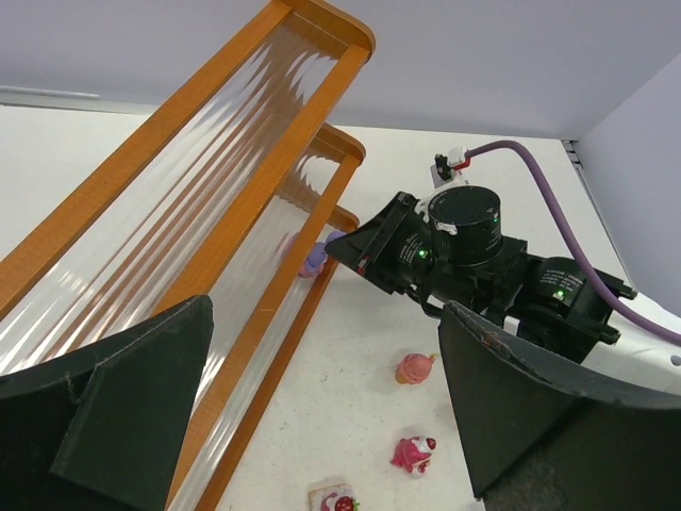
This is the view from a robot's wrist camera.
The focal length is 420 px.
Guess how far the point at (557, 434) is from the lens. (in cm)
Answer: 6.9 cm
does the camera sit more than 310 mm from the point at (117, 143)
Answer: yes
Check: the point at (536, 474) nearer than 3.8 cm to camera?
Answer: no
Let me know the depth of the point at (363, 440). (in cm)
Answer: 52.8 cm
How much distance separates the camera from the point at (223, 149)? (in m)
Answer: 0.331 m
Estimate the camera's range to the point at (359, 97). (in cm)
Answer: 73.7 cm
